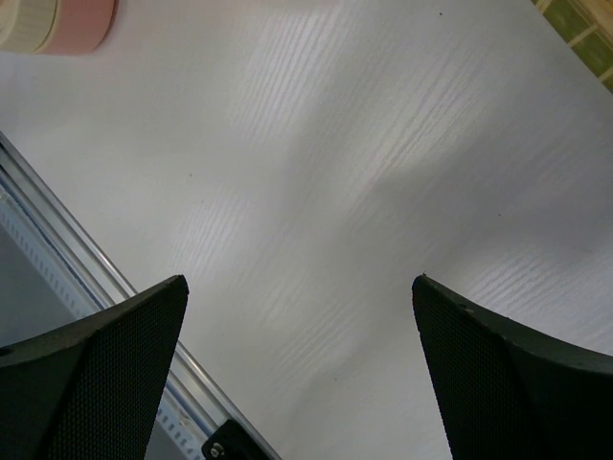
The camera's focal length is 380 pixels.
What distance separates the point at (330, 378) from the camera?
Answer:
The camera is 264 mm from the point at (330, 378).
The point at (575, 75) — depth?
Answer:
Looks like 146 mm.
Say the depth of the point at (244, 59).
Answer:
That's 224 mm.
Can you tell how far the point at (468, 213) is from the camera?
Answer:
Roughly 183 mm from the viewpoint.
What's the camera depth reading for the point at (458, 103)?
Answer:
171 mm or so.
